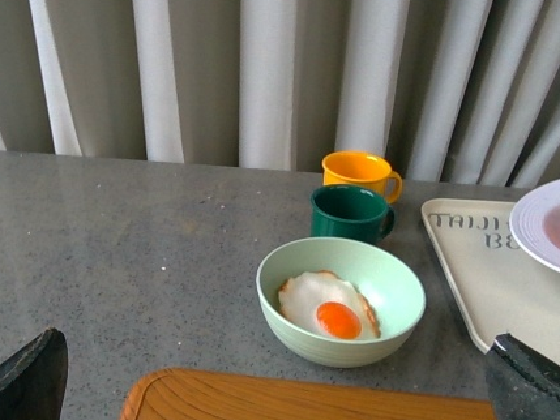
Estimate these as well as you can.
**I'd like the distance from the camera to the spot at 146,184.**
Approximately 65.5 cm.

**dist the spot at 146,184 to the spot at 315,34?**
It comes to 27.3 cm.

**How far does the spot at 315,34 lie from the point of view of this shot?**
Looks like 62.7 cm.

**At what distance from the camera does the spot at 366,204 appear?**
Somewhere near 52.4 cm.

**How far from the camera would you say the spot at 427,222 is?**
Roughly 59.7 cm from the viewpoint.

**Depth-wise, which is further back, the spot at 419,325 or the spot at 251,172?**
It's the spot at 251,172.

